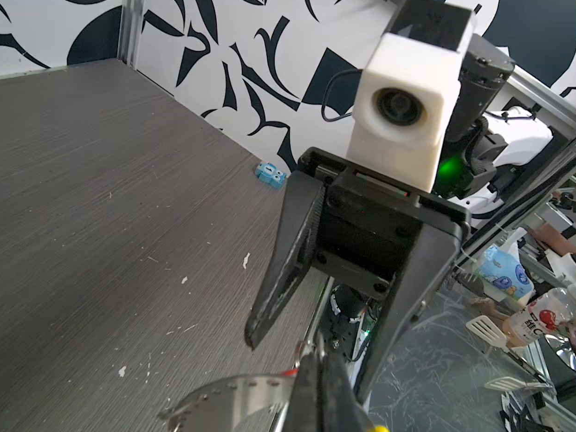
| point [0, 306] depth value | 39.8 centimetres |
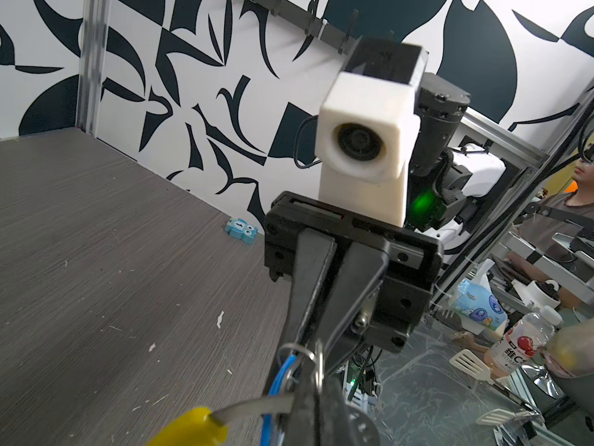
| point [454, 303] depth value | 74.2 centimetres |
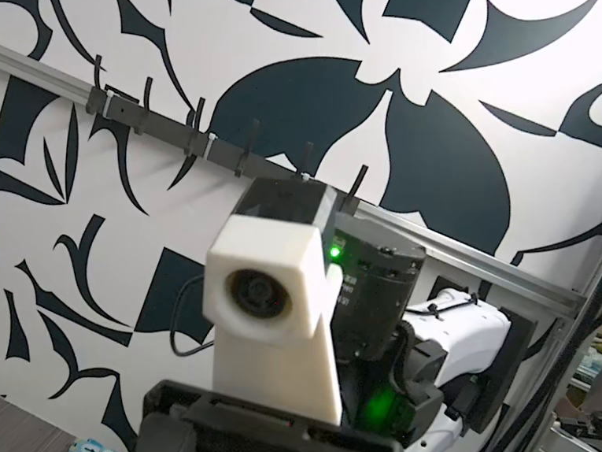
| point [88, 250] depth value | 76.6 centimetres |
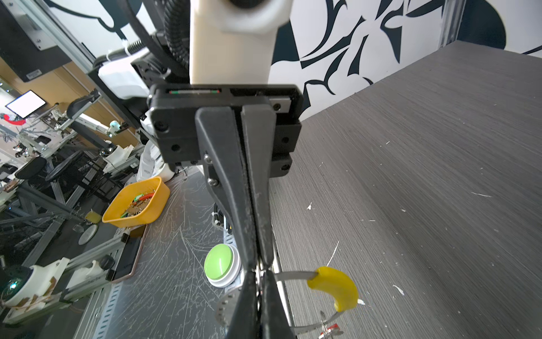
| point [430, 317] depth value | 26.3 centimetres |
